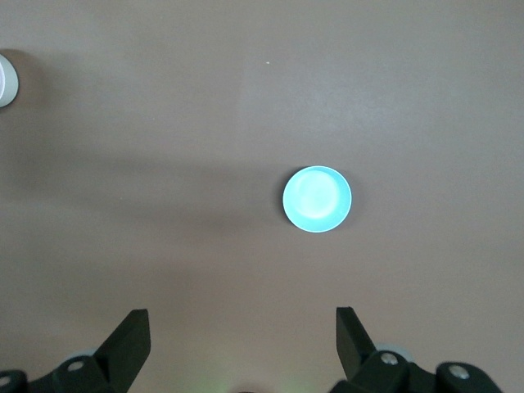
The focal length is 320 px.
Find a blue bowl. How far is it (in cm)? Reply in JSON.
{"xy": [317, 192], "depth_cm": 58.3}
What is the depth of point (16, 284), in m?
0.669
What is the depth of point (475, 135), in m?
0.558
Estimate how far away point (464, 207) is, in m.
0.584
